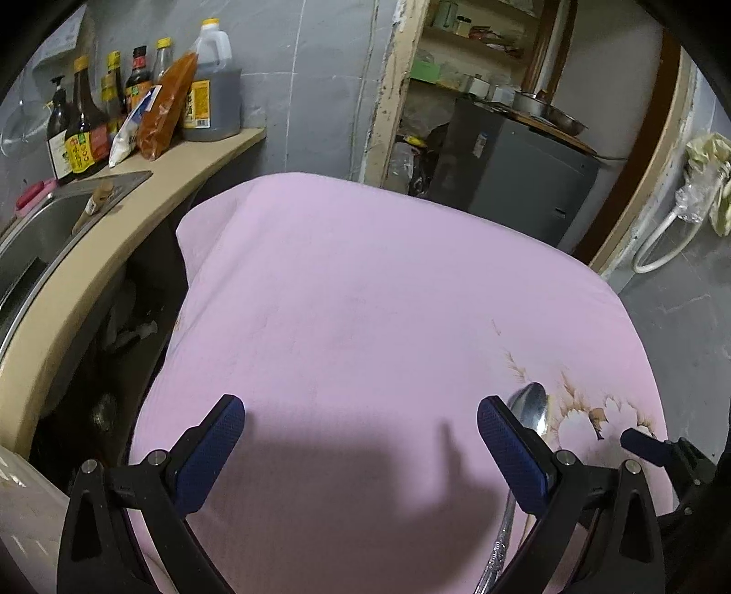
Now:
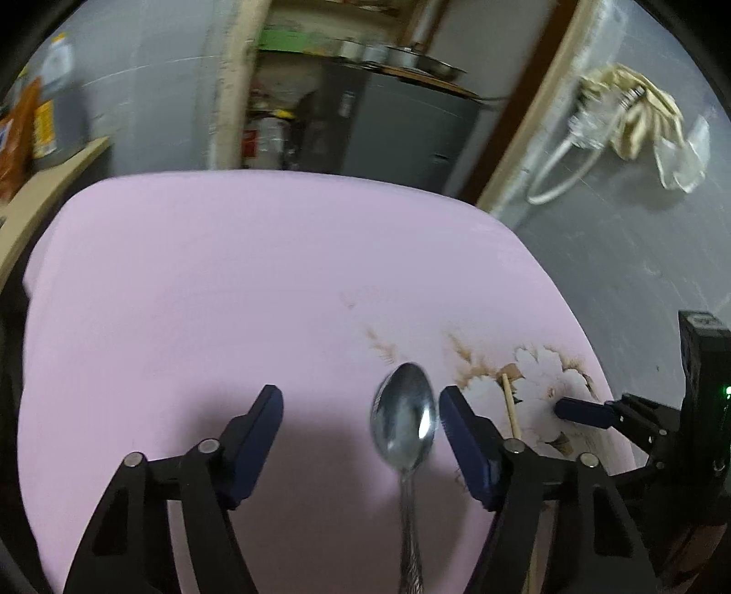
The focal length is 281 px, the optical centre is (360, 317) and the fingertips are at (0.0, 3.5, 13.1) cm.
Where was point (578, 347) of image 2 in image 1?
[652, 409]
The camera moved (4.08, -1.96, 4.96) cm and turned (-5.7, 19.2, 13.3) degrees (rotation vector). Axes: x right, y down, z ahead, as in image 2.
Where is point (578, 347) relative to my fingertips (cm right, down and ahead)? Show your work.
Same point in image 1: (652, 409)
Lens distortion: too large to triangulate
Depth ≈ 22.9 cm
Right of the camera ≈ 22.8 cm
Down from the camera ≈ 3.2 cm
From the fingertips = (right, down, depth) − fingertips = (22.8, 3.2, 22.9) − (0.0, 3.5, 13.1) = (22.8, -0.3, 9.8) cm
Would closing now pinch that exact spot? no
